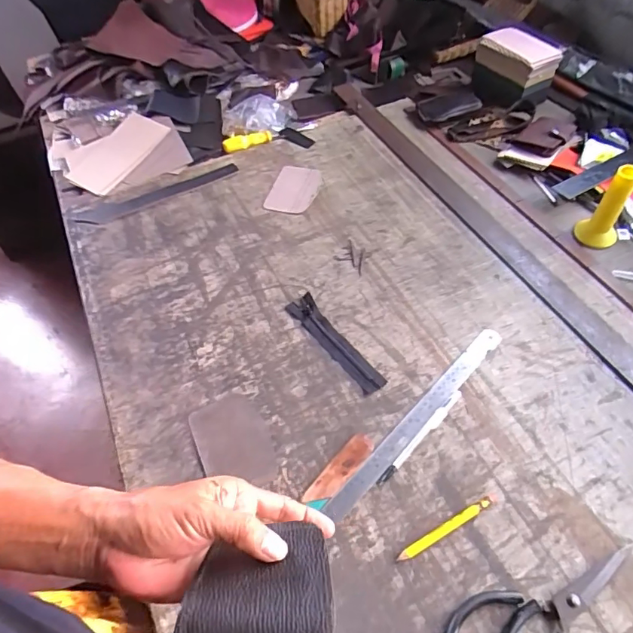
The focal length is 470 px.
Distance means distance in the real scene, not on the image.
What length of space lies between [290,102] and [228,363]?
0.748 m

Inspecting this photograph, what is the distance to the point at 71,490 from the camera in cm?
31.2

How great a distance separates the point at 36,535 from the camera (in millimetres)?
296

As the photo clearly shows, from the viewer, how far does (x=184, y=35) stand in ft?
4.062

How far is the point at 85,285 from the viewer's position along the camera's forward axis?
2.501 feet

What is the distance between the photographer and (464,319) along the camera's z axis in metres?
0.679

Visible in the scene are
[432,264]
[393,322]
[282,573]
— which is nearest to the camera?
[282,573]

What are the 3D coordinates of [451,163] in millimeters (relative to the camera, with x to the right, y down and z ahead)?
(260, -297, 914)

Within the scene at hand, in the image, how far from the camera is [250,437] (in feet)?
1.913

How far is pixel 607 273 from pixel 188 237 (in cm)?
67.7

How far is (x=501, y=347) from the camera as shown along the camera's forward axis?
0.651 meters

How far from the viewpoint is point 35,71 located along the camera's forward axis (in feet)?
4.132

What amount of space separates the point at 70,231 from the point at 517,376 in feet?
2.537

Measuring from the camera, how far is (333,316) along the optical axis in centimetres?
69.7

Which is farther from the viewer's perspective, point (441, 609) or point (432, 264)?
point (432, 264)

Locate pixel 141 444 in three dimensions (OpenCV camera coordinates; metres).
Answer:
(-0.219, 0.160, 0.590)

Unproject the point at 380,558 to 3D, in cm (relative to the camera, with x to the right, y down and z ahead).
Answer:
(6.7, 25.4, 49.6)

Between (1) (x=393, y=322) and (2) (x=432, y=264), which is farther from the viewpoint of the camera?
(2) (x=432, y=264)

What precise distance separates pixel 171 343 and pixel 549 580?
538mm

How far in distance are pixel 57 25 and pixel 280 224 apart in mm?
1531

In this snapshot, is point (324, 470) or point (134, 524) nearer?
point (134, 524)

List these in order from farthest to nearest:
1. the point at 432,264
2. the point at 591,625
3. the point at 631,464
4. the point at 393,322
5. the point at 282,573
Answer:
1. the point at 432,264
2. the point at 393,322
3. the point at 631,464
4. the point at 591,625
5. the point at 282,573

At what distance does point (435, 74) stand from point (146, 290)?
2.969ft
